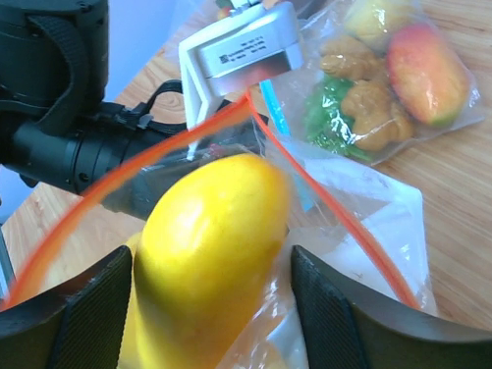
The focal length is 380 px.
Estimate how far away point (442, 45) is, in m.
0.327
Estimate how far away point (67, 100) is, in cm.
18.0
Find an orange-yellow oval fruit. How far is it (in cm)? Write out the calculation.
Position in the image: (208, 230)
Endpoints: (139, 241), (256, 309)
Apparent size = sqrt((256 - 139)**2 + (309 - 241)**2) = 135 px
Actual size ~ 4.9 cm
Depth = focal length * actual size / apparent size = 380 * 4.9 / 135 = 13.8 cm
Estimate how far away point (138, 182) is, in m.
0.199
